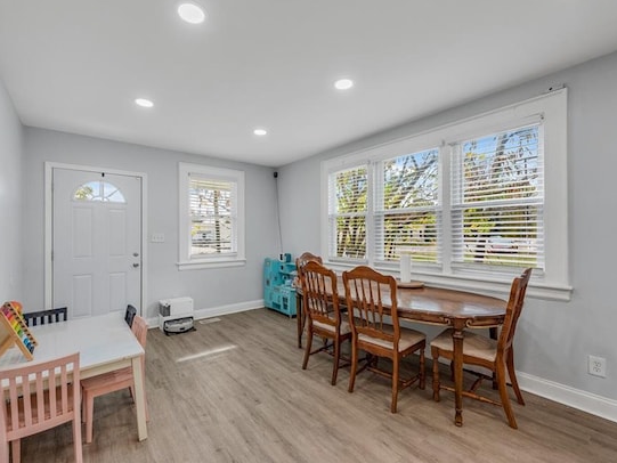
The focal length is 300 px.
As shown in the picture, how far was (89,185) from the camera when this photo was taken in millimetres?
3558

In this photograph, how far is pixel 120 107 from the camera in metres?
2.79

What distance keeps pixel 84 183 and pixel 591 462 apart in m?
5.08

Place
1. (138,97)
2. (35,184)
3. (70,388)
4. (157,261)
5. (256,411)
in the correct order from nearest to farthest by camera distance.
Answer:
1. (70,388)
2. (256,411)
3. (138,97)
4. (35,184)
5. (157,261)

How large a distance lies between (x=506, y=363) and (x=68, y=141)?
4.96 meters

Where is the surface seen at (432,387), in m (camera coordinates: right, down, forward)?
(1.03, 1.30, 2.56)

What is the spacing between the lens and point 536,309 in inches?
98.4

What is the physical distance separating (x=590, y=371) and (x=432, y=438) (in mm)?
1309

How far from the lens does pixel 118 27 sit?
1729 mm

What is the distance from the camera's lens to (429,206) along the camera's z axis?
3.23m

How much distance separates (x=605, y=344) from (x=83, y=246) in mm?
5030

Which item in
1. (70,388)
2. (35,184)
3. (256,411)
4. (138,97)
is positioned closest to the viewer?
(70,388)

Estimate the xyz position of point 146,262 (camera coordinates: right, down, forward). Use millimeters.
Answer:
(-2234, 430, 3959)

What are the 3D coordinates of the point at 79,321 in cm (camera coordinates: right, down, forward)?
(-194, 76, 240)

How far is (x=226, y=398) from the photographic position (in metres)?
2.37

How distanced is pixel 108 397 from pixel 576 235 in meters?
3.88

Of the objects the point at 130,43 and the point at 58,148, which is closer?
the point at 130,43

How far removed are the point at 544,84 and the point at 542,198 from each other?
90 cm

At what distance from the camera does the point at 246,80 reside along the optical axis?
7.82ft

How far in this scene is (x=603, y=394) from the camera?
2.22 m

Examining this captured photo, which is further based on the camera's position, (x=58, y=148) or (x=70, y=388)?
(x=58, y=148)

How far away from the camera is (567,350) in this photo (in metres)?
2.37

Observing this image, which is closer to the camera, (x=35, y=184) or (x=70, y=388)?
(x=70, y=388)
